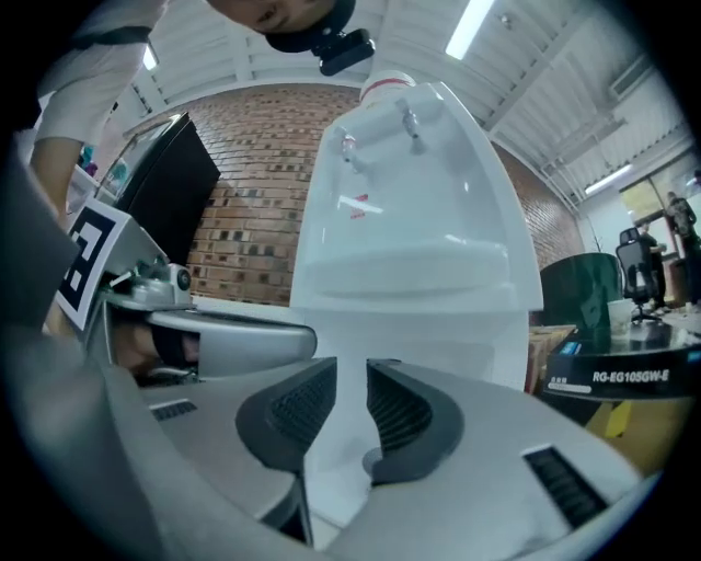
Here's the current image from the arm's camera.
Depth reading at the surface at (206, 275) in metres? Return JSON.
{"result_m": 0.553}
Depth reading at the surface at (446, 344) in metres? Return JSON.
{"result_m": 0.156}
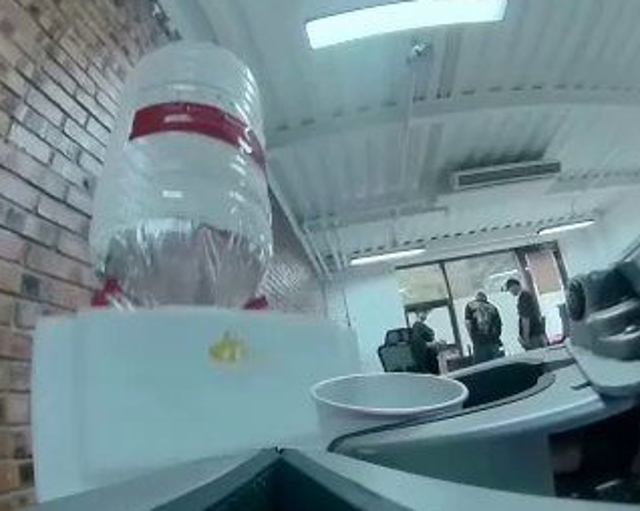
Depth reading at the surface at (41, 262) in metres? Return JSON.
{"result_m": 0.451}
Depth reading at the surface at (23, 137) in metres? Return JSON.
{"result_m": 0.432}
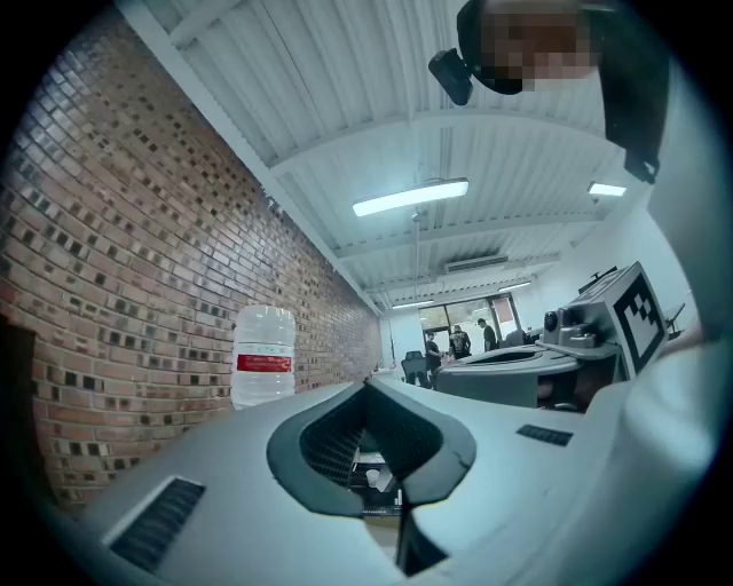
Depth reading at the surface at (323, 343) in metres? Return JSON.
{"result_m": 1.735}
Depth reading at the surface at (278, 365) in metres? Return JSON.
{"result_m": 0.501}
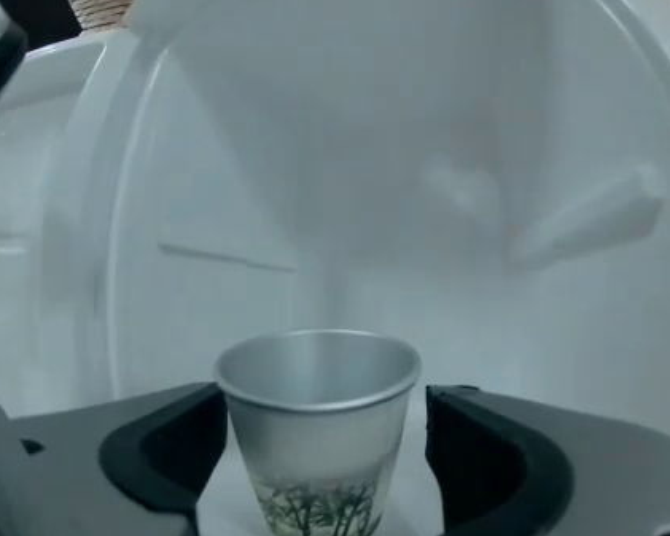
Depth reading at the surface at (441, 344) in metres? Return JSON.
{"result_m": 0.227}
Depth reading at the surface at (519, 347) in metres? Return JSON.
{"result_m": 0.197}
